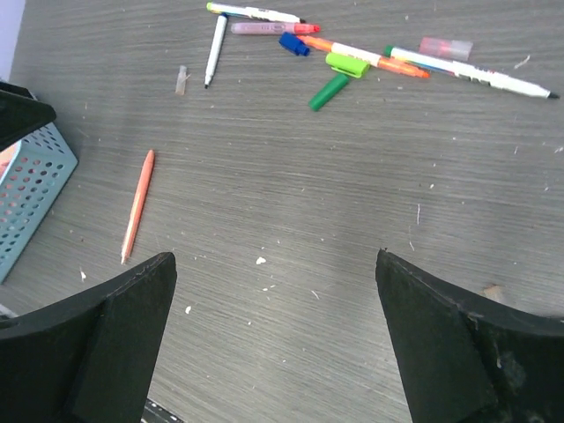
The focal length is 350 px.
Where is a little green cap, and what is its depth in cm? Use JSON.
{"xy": [339, 81], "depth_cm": 31.6}
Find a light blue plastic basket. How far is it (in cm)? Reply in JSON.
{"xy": [41, 165], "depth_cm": 45.6}
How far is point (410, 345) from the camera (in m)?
0.110
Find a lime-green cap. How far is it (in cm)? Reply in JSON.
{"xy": [351, 66], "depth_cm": 31.1}
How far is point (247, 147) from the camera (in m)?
0.366
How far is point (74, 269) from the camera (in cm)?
47.9
